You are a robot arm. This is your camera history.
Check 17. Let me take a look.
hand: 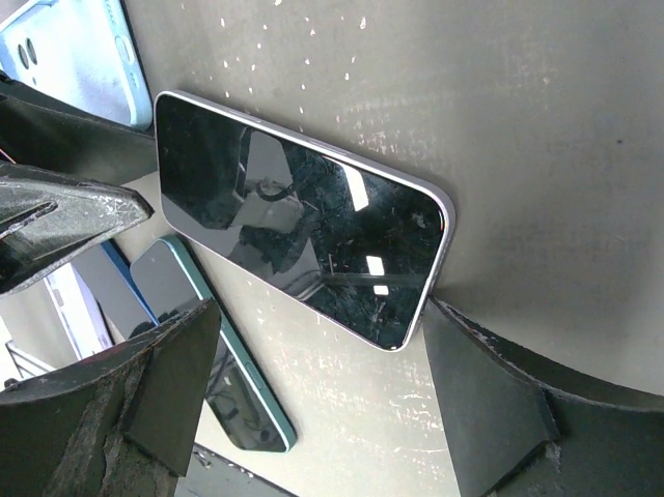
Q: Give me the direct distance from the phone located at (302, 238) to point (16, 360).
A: 77.1 cm
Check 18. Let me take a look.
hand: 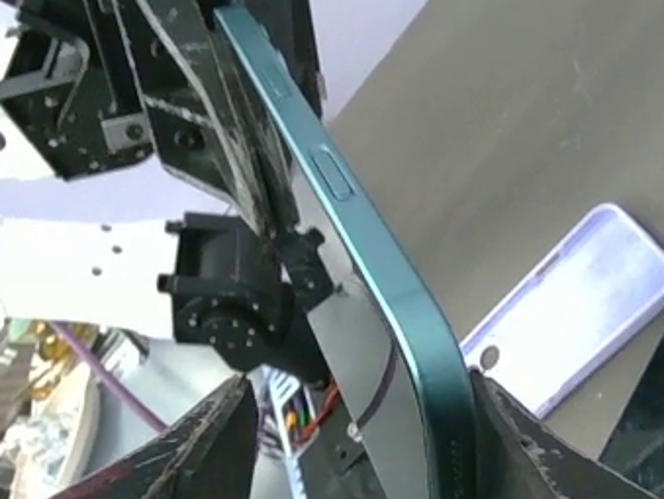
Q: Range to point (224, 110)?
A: 21.0 cm
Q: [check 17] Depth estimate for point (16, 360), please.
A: 69.2 cm
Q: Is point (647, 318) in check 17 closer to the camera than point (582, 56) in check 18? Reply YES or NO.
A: YES
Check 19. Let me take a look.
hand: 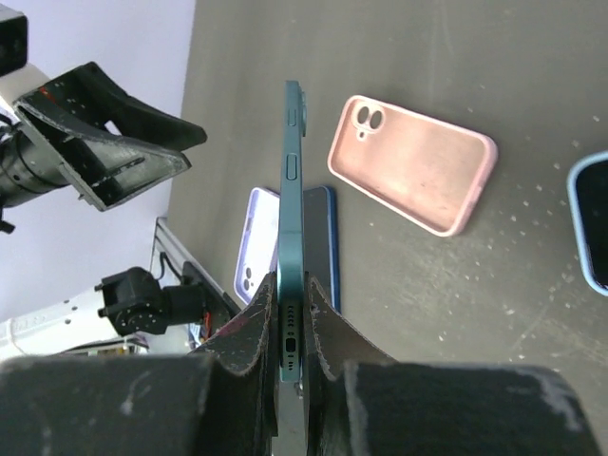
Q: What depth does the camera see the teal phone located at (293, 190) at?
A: 12.7 cm
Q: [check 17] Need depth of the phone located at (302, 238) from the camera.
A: 16.6 cm
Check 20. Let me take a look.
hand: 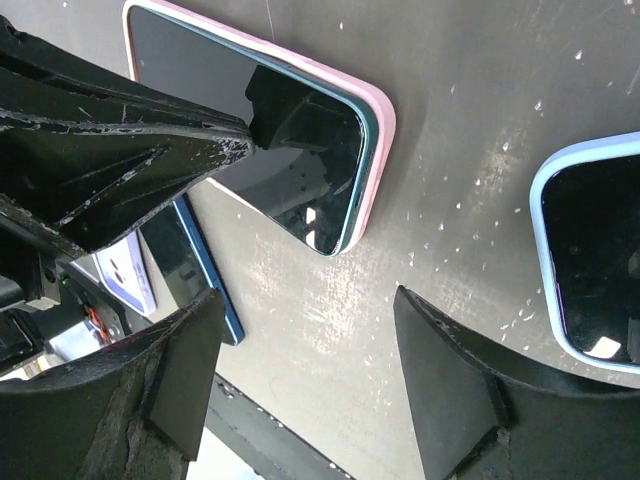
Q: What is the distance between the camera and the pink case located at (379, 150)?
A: 14.0 cm
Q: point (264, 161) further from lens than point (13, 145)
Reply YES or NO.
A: YES
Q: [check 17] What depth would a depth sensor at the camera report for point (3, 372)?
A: 69.8 cm
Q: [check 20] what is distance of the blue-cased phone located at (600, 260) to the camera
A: 11.3 cm
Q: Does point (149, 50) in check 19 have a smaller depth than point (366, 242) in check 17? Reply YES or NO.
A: NO
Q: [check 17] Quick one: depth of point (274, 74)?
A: 15.5 cm
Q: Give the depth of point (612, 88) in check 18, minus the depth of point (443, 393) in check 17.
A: 35.6 cm
